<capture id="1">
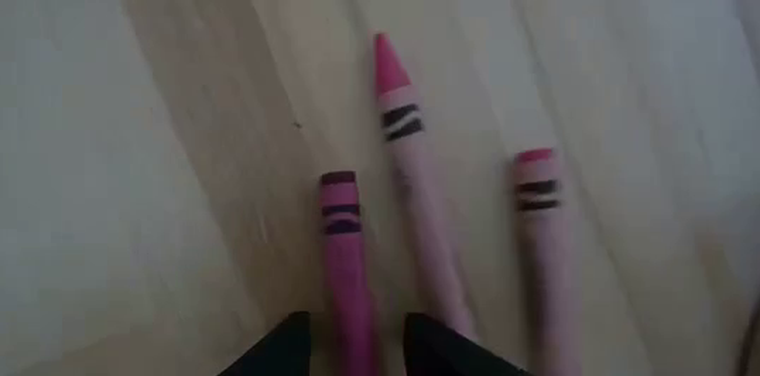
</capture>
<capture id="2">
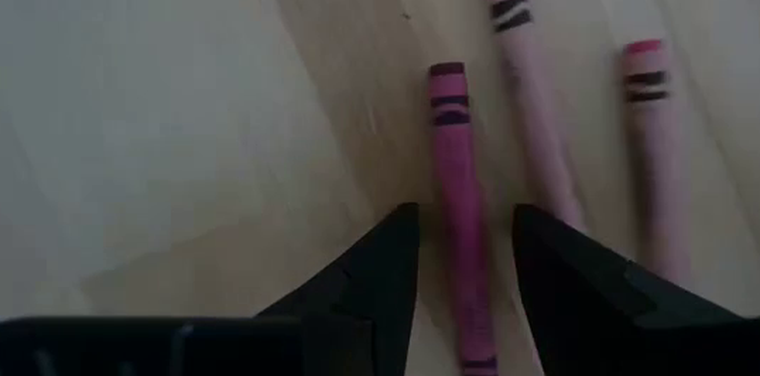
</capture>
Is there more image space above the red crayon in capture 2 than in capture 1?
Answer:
no
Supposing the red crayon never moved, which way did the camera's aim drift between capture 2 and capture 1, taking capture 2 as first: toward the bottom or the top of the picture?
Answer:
the top
